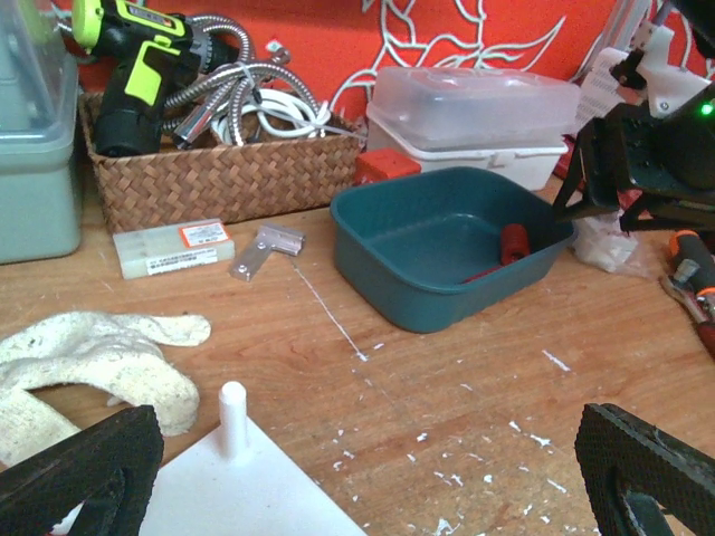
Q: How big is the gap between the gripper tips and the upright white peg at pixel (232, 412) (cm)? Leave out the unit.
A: 15.0
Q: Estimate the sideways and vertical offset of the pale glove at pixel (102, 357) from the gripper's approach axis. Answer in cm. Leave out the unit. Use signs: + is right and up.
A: -15.4, -8.0
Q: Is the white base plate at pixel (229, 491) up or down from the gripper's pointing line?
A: down
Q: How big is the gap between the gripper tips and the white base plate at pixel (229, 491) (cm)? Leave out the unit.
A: 18.3
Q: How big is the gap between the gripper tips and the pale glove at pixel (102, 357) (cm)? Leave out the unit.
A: 21.7
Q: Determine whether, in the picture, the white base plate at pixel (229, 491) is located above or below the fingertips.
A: below
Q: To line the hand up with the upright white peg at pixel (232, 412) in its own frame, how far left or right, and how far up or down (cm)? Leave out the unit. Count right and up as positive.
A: -7.0, -8.9
